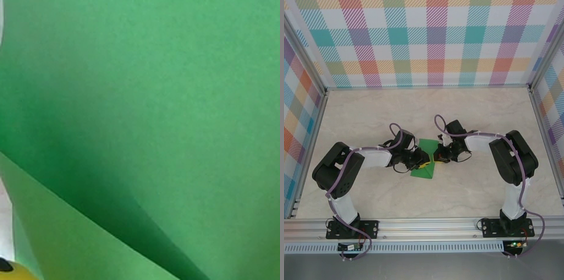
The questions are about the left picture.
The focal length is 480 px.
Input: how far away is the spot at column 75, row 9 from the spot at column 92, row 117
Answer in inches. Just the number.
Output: 0.9
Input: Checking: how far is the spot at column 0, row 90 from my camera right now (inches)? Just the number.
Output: 5.4
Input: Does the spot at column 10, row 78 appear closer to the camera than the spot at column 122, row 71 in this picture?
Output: No.
